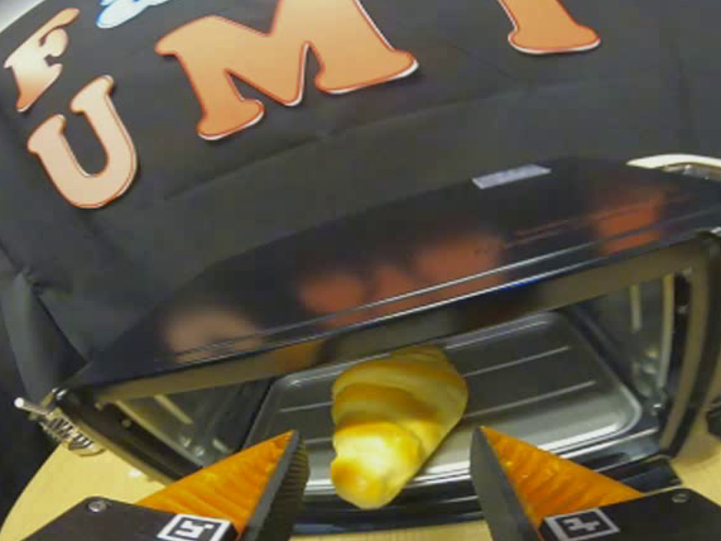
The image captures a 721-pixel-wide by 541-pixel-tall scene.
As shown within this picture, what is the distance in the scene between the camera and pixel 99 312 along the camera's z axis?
0.76m

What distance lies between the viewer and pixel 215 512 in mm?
68

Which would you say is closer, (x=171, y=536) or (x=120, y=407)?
(x=171, y=536)

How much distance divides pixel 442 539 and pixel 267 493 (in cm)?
16.8

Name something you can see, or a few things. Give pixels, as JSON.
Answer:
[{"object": "croissant", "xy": [390, 424]}]

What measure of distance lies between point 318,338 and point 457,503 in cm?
16.3

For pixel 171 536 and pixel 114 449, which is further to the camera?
pixel 114 449

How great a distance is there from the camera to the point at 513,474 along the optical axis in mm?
87

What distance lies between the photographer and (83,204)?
620 millimetres

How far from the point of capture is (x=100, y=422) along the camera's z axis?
0.456 feet

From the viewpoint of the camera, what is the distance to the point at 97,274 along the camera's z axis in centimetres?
71.4

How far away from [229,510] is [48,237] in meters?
1.08

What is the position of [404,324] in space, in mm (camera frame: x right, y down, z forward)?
(15, 18, 106)

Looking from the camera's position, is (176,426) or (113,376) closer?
(113,376)

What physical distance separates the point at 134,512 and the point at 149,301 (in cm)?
90.8

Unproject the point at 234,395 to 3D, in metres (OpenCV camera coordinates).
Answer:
(-0.115, 0.113, 0.264)

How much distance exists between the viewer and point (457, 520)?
0.16 m

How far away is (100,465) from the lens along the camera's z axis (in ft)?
0.97
